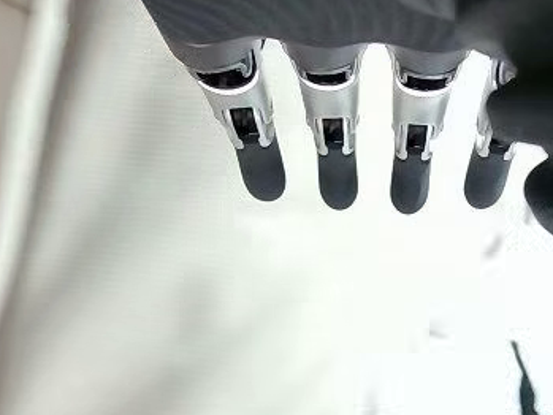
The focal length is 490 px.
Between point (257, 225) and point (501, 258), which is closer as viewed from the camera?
point (257, 225)

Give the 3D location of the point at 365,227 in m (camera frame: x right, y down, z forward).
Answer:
(0.066, 0.014, 0.373)

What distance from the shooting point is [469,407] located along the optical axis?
14.87 inches

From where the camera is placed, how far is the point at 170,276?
1.118 ft

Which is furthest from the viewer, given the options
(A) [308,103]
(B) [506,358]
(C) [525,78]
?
(B) [506,358]

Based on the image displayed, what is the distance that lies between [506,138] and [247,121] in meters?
0.099

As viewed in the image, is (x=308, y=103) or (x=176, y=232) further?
(x=176, y=232)

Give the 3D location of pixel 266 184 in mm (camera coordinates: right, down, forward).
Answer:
(-3, -7, 185)

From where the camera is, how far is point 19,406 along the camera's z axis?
352mm

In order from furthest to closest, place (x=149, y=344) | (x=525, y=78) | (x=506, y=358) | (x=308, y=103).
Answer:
(x=506, y=358), (x=149, y=344), (x=308, y=103), (x=525, y=78)

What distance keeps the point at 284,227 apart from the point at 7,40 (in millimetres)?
243

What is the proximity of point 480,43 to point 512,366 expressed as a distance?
45.8 centimetres

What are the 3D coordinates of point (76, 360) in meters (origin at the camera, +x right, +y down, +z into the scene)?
(-0.126, 0.099, 0.340)

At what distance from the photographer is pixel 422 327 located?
15.41 inches

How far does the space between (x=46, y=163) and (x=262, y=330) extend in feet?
0.680

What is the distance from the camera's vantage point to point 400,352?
1.216ft

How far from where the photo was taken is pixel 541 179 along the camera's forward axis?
0.225 feet

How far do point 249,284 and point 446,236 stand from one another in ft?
0.627

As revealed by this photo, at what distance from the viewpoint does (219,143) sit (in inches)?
14.38

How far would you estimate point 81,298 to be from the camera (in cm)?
35.6

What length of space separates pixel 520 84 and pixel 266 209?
0.288 meters

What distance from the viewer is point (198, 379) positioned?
32.0 centimetres

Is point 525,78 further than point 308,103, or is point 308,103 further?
point 308,103
